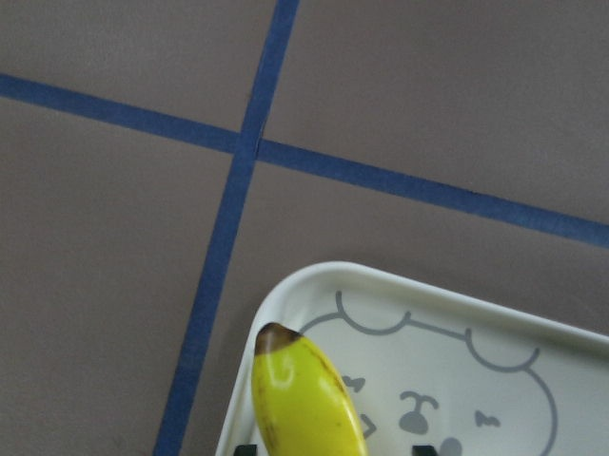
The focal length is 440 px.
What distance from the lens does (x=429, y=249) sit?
186mm

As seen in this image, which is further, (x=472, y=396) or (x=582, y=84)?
(x=582, y=84)

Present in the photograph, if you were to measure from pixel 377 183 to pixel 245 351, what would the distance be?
0.289 feet

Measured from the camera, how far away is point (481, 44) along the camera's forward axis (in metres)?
0.20

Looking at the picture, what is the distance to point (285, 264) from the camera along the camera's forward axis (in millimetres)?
183

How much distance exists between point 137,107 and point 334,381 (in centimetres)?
13.9

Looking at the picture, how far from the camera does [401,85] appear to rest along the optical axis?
19.5 centimetres

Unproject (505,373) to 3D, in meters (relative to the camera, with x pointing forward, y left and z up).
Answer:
(0.178, -0.081, -0.058)

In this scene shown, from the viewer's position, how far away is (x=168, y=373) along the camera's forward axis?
0.18m

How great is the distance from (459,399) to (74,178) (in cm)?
18.2

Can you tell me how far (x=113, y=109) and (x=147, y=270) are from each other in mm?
71

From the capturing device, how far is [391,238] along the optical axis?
0.19 metres

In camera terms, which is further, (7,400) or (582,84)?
(582,84)

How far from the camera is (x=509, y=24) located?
0.656ft

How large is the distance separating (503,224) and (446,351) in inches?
2.32

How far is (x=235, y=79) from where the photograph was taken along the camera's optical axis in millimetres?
193

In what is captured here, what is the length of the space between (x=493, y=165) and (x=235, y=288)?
4.79 inches

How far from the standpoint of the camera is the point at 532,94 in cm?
19.6

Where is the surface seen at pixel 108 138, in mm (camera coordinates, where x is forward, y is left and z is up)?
(189, 84, 39)

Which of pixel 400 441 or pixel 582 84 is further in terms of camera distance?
pixel 582 84

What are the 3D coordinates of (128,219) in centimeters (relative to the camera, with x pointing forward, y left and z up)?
(18.4, 7.3, 0.4)
